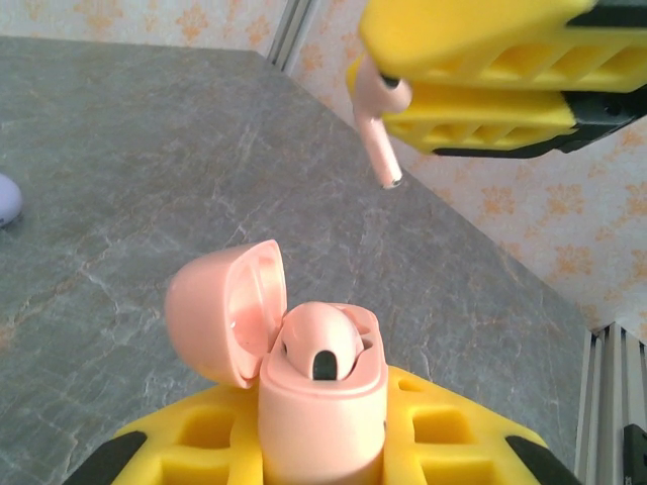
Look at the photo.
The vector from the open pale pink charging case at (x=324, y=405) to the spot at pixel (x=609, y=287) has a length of 686 mm.
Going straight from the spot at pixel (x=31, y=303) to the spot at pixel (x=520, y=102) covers 281 mm.
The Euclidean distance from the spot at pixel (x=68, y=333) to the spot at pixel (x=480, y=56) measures 264 mm.
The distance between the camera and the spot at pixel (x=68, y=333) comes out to 241 mm.
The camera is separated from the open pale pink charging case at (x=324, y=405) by 53 mm.
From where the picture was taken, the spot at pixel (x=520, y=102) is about 107 mm away.
